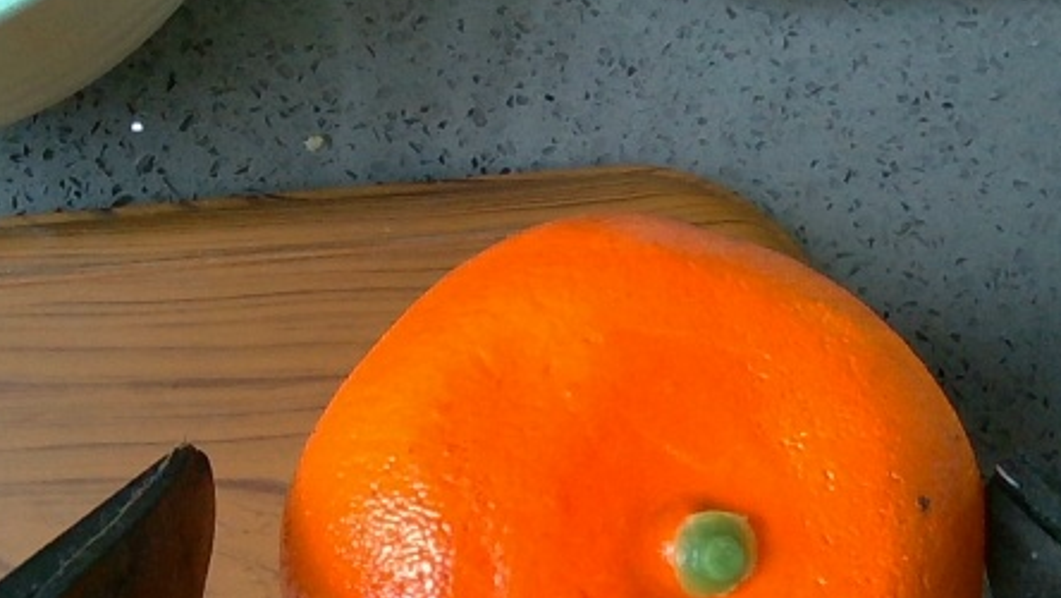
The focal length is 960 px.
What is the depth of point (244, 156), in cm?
16.6
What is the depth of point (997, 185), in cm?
17.9
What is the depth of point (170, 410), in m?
0.141
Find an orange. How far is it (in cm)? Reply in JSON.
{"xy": [634, 525], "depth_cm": 8.3}
